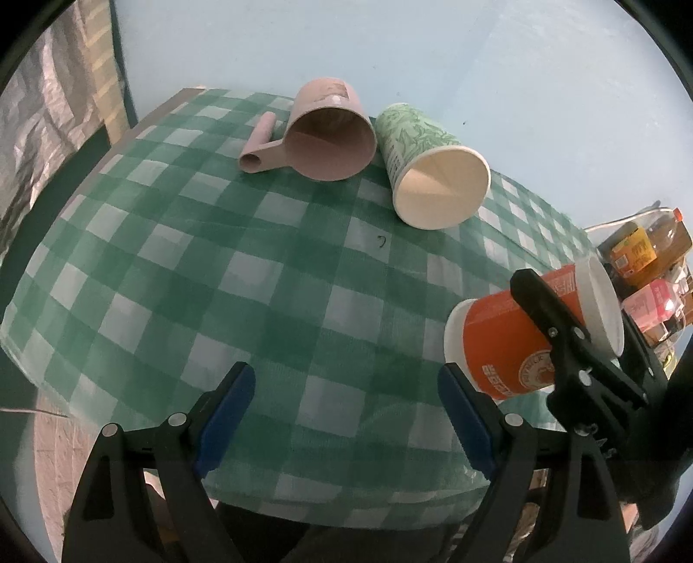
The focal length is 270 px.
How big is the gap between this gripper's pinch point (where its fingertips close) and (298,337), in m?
0.04

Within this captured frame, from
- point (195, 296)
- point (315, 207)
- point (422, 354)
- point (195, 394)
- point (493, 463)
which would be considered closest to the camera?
point (493, 463)

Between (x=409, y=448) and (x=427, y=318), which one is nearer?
(x=409, y=448)

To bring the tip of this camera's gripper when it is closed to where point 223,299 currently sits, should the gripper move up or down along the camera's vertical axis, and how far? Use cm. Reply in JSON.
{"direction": "up", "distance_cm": 3.1}

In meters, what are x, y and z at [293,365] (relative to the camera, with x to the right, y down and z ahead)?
(-0.029, 0.041, 0.146)

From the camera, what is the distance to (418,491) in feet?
0.42

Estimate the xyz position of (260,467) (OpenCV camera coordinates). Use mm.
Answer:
(-45, 94, 116)

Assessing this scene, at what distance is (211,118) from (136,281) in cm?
21.1

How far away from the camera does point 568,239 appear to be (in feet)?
1.16

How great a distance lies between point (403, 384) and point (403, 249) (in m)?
0.10

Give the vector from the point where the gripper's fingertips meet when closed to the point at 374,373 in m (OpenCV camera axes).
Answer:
(0.019, 0.015, 0.027)

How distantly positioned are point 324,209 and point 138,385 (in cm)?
18.1

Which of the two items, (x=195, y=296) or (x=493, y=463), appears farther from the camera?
(x=195, y=296)

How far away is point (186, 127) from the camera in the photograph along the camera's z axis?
211mm

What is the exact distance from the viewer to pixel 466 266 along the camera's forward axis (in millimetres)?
222

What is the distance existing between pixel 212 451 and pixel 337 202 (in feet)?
0.64

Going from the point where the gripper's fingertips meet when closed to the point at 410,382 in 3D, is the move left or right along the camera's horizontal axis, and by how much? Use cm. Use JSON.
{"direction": "right", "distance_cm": 4.3}

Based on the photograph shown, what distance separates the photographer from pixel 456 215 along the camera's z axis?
0.22m

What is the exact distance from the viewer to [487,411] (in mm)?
75

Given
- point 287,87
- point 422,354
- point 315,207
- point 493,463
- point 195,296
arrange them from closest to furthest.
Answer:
point 493,463, point 195,296, point 422,354, point 315,207, point 287,87

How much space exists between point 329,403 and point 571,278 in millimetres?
149

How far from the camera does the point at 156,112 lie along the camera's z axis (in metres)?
0.21

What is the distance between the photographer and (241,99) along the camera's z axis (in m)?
0.26

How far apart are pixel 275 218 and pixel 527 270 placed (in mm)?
168

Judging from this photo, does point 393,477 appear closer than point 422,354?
Yes

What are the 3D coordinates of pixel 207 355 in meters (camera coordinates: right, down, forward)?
(-0.077, 0.036, 0.134)

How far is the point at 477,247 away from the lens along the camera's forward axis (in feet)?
0.79
